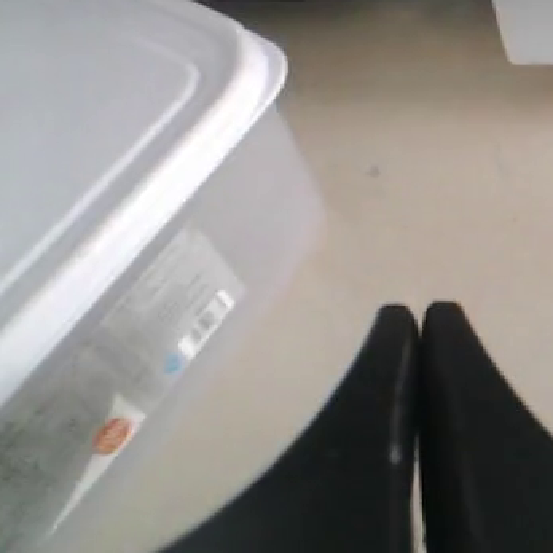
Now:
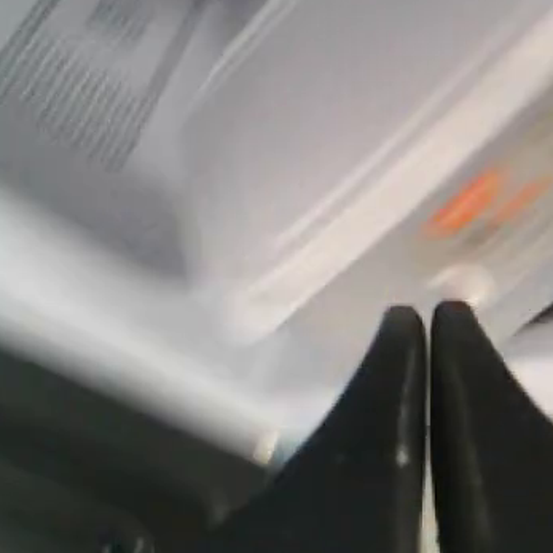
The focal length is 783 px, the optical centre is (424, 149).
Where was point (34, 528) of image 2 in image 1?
out of view
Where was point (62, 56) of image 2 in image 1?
out of view
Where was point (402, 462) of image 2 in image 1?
on the gripper
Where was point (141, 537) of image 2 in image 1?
out of view
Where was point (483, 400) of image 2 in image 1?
on the gripper
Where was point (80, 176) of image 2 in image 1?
out of view
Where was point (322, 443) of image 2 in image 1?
on the gripper
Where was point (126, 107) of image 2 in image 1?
out of view
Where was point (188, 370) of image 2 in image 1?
out of view
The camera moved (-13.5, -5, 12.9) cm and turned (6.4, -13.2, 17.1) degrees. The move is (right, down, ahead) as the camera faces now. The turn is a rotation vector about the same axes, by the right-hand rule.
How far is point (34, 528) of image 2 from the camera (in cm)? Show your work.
Match in image 1: out of view, so can't triangulate
Depth by eye ≈ 21.1 cm
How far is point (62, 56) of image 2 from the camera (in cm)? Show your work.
Match in image 1: out of view, so can't triangulate
Depth by eye ≈ 27.6 cm
